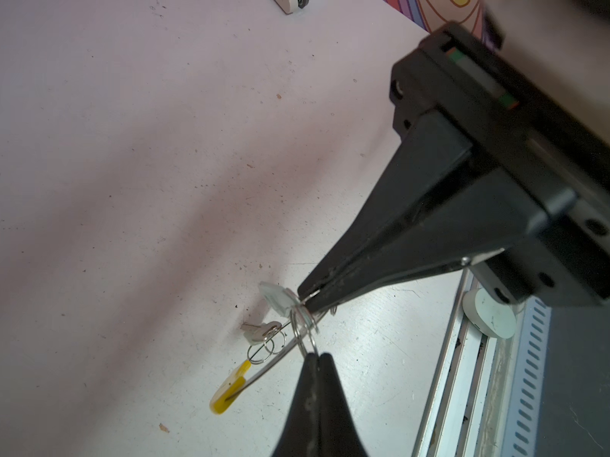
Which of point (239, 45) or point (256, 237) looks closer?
point (256, 237)

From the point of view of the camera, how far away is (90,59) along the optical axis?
31.1 cm

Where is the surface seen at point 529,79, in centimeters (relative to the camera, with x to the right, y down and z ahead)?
(7.0, -4.3, 7.5)

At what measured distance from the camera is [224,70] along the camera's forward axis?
13.55 inches

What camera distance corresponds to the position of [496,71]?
79 mm

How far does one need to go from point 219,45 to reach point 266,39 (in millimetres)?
70

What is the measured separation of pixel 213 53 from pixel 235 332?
13.15 inches

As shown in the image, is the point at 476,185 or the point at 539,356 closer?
the point at 476,185

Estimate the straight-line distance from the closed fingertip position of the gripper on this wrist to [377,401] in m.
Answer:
0.210

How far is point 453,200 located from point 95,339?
0.290 meters

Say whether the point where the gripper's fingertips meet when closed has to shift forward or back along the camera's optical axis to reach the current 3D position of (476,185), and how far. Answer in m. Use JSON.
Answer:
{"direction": "back", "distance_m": 0.022}

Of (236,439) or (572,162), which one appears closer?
(572,162)

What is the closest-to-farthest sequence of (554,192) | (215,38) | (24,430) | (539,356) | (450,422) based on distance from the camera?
(554,192)
(24,430)
(450,422)
(539,356)
(215,38)

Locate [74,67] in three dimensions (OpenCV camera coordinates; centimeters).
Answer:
(-26.3, -17.3, 30.4)

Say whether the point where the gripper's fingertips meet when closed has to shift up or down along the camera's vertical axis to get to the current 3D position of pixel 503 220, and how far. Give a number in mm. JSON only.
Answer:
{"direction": "up", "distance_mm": 52}

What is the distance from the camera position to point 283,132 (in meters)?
0.332

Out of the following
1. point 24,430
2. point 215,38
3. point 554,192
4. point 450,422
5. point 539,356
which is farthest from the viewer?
point 215,38

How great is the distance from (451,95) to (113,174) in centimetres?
31.4

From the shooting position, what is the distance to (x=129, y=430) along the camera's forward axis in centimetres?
21.7

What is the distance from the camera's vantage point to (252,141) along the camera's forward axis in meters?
0.320

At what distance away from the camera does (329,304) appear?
97mm

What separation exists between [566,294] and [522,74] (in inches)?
2.85

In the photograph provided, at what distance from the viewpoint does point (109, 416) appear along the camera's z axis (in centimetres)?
21.7

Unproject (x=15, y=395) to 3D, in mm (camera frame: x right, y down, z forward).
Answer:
(-222, 120, 212)

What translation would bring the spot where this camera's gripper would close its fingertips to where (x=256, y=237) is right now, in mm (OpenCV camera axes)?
(-56, -40, 189)

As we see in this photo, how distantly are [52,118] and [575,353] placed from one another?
2.193 feet

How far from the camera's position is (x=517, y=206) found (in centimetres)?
6.8
